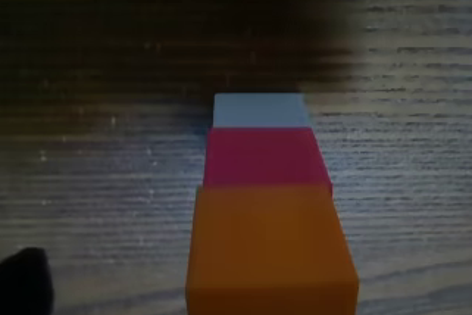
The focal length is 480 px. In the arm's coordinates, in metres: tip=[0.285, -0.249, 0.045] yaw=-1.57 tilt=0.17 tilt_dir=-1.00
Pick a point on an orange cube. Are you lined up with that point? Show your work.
Orange cube: at (271, 234)
Spot straight below the gripper: (247, 156)
Offset right in the picture ≈ 0.001 m
Offset up in the picture ≈ 0.020 m (as if seen from straight overhead; perspective puts the point's pixel below the landing spot)
Picture right, in the arm's axes = (cos(yaw), sin(yaw)) = (cos(-1.57), sin(-1.57)) = (0.001, -1.000)
Picture up, in the arm's axes = (-sin(yaw), cos(yaw)) = (1.000, 0.001)
Move = offset right · picture right + offset up · picture up = 0.001 · (0.001, -1.000) + 0.020 · (1.000, 0.001) = (0.020, -0.001) m
New position = tip + move = (0.285, -0.249) + (0.020, -0.001) = (0.305, -0.250) m
Distance to move = √(0.020² + (-0.001)²) = 0.02002 m
Lined up (within 0.02 m)? 0.02002 ≥ 0.02, so no
